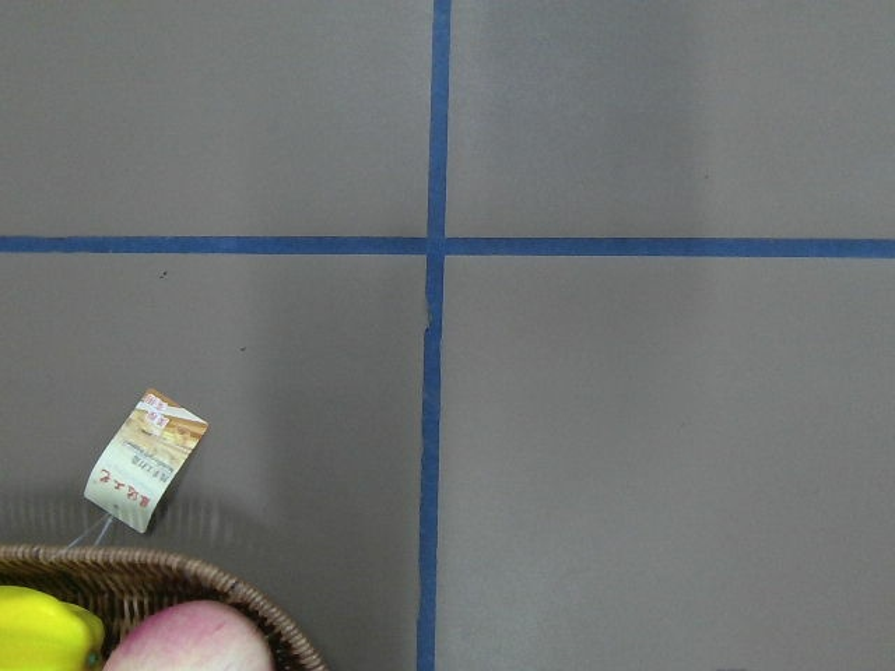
the paper tag aperture needed: 1.7 in.
length (the paper tag): 2.8 in.
depth reading for the paper tag: 14.3 in.
